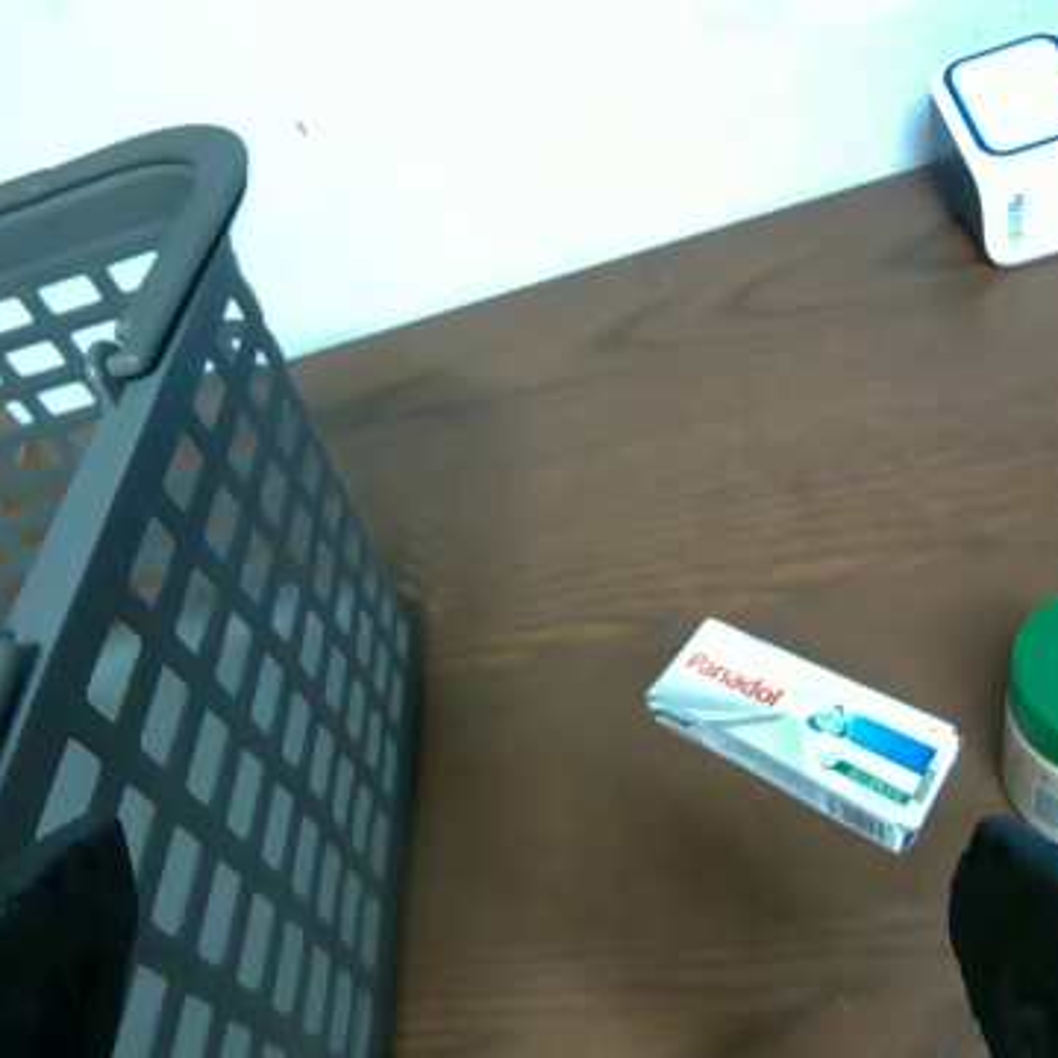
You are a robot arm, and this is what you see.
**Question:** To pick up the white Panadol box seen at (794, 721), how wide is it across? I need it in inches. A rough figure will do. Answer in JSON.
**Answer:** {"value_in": 2}

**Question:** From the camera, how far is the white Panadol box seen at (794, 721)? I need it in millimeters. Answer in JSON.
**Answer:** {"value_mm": 394}

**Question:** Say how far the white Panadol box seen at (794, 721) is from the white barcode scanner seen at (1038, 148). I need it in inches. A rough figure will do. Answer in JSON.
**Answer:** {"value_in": 15}

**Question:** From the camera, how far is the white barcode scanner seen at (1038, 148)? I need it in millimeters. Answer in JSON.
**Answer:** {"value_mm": 541}

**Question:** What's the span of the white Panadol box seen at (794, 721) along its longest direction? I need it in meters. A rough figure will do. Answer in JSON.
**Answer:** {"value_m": 0.12}

